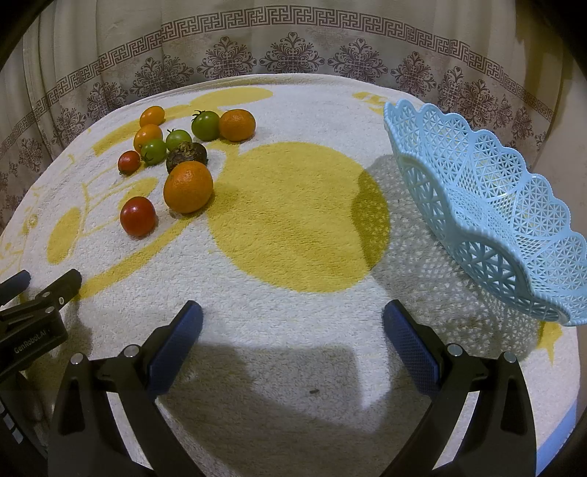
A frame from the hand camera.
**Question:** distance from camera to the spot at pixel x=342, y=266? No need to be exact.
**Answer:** Around 5 inches.

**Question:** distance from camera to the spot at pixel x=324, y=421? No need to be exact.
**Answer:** Around 3 inches.

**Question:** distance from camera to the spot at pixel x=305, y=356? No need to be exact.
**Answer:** Around 4 inches.

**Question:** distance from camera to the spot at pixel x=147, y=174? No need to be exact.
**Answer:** Around 8 inches.

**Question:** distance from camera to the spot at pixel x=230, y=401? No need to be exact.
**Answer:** Around 3 inches.

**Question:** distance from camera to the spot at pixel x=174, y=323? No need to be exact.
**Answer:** Around 3 inches.

